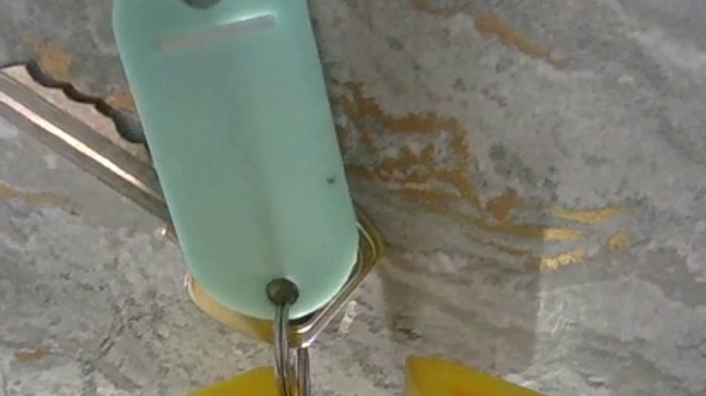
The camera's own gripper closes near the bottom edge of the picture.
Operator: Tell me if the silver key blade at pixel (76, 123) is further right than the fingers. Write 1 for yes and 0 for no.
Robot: 0
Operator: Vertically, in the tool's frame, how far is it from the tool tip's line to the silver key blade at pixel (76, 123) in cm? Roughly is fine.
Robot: up: 4
